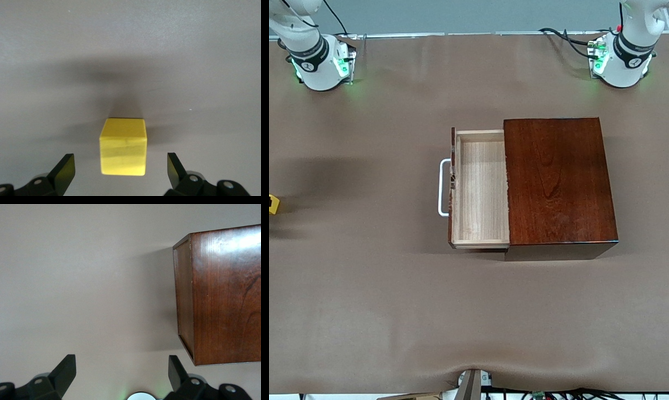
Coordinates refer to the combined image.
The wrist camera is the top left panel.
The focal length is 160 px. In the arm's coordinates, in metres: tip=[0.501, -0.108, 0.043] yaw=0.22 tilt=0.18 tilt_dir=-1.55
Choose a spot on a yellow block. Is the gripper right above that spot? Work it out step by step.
Yellow block: at (122, 146)
Spot straight below the gripper: (121, 153)
Offset right in the picture: about 0.002 m
Offset up in the picture: about 0.009 m
Picture right, in the arm's axes = (cos(yaw), sin(yaw)) = (cos(0.22), sin(0.22)) = (0.976, 0.218)
Picture up, in the arm's axes = (-sin(yaw), cos(yaw)) = (-0.218, 0.976)
Move = offset right * picture right + offset up * picture up = 0.002 * (0.976, 0.218) + 0.009 * (-0.218, 0.976) = (0.000, 0.009) m
Target = tip + move = (0.501, -0.108) + (0.000, 0.009) = (0.501, -0.099) m
Length of the move = sqrt(0.000^2 + 0.009^2) = 0.009 m
Lined up (within 0.02 m)? 0.009 < 0.02, so yes
